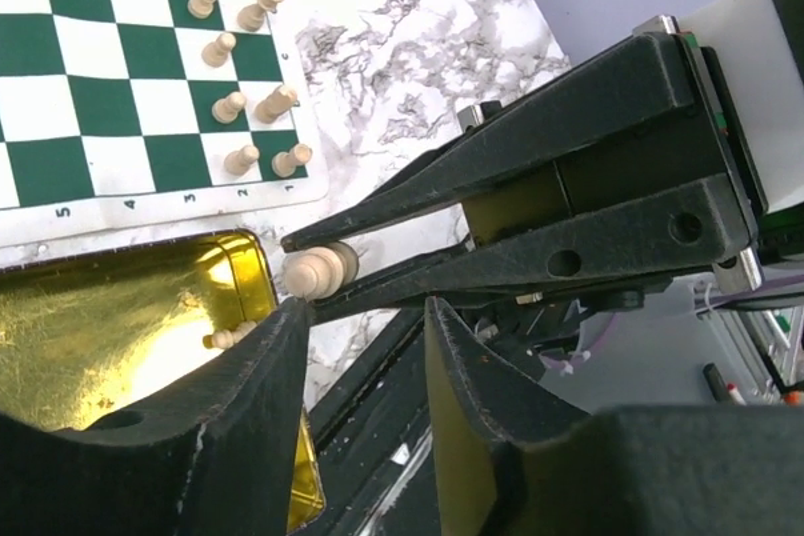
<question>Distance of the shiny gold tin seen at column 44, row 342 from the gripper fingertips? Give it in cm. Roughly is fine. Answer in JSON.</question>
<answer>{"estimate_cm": 23}</answer>
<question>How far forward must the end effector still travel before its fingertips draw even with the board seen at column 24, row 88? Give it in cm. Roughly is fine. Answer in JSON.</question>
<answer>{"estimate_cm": 19}</answer>
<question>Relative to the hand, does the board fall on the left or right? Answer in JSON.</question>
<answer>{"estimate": "left"}</answer>
